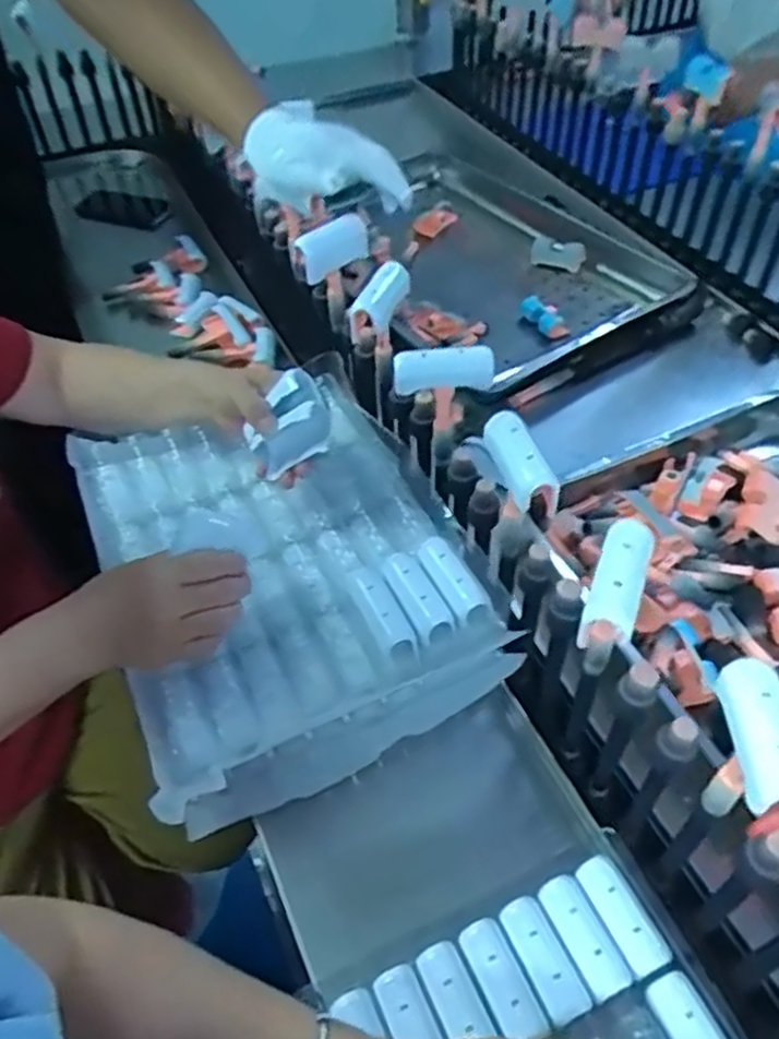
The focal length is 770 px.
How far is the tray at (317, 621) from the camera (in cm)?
64.9
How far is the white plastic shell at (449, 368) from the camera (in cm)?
59.7
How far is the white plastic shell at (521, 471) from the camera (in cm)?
54.1
